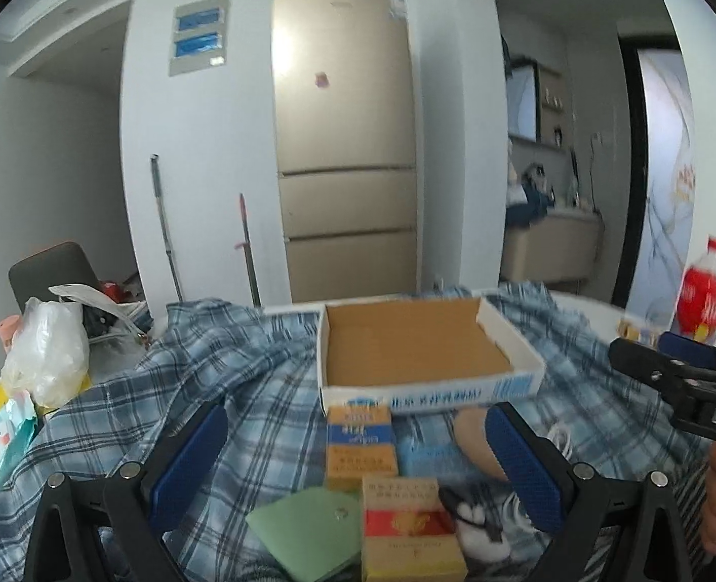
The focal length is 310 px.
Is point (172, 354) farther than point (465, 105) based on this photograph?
No

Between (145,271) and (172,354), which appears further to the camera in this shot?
(145,271)

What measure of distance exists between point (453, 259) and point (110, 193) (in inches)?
139.62

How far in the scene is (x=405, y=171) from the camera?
113.0 centimetres

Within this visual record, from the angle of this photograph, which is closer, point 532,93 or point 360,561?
point 360,561

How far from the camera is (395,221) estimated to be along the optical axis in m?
1.20

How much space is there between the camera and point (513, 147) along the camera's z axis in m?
1.65

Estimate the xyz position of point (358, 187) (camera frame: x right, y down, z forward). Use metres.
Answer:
(0.003, -0.387, 1.123)

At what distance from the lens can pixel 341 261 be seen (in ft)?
3.99

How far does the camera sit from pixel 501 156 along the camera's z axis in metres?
1.25

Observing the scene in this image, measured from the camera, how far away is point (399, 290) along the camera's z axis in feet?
4.29

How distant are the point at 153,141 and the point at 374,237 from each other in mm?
1328

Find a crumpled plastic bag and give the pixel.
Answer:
(48, 352)

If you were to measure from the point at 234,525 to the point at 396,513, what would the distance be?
12.3cm

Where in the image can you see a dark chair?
[51,271]

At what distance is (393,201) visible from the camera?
3.828ft

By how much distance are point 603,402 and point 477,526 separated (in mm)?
241

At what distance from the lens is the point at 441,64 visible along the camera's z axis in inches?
47.69

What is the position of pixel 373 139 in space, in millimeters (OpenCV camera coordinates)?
(57, -567, 1062)

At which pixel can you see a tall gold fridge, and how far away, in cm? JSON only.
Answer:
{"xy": [347, 139], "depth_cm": 104.8}

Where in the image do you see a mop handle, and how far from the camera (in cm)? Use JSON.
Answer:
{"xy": [163, 225], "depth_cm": 145.7}
